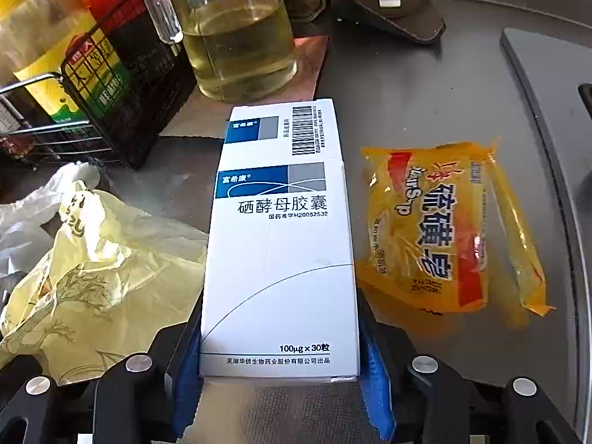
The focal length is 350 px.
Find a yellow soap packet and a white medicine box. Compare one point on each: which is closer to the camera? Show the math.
Yellow soap packet: pixel (440, 225), depth ≈ 13.1 cm
White medicine box: pixel (282, 248), depth ≈ 10.3 cm
Compare the depths: 10.3 < 13.1
Closer to the camera: white medicine box
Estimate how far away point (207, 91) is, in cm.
24.5
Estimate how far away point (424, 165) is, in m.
0.15
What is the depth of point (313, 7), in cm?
28.8
